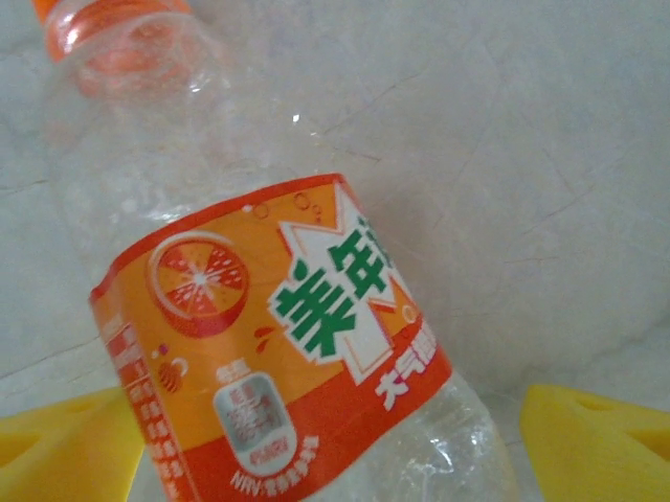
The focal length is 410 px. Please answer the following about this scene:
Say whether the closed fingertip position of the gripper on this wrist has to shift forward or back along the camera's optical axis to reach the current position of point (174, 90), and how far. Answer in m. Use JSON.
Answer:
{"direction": "forward", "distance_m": 0.017}

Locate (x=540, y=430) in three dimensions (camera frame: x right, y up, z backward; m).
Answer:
(0.045, -0.038, -0.086)

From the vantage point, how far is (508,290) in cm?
10.6

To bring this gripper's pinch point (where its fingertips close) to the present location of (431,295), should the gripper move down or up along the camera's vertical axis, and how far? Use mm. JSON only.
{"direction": "up", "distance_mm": 24}

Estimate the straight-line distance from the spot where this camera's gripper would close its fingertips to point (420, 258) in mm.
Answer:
43

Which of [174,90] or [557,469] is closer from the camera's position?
[557,469]

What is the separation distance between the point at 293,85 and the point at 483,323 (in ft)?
0.263

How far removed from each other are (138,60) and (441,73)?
79mm

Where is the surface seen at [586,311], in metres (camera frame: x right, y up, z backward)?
(0.066, -0.015, -0.104)

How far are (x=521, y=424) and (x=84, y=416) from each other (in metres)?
0.091

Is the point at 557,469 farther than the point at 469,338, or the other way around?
the point at 469,338

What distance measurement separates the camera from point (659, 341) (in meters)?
0.103

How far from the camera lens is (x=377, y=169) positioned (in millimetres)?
108

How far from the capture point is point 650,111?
10.1cm

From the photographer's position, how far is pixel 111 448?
0.080m

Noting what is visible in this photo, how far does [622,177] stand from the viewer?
0.102 metres

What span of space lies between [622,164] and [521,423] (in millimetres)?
69

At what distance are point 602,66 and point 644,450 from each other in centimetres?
8.9

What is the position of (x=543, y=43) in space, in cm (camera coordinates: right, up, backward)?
(5.4, 5.3, -10.3)

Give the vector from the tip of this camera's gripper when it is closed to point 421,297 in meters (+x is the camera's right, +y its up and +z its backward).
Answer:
(0.023, 0.023, -0.015)

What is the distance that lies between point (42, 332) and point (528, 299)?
13.5 cm

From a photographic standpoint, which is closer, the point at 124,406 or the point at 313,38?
the point at 124,406

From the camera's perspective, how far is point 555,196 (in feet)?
0.341

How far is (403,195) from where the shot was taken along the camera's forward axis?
107 millimetres

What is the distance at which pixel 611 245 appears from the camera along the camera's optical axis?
0.338 feet
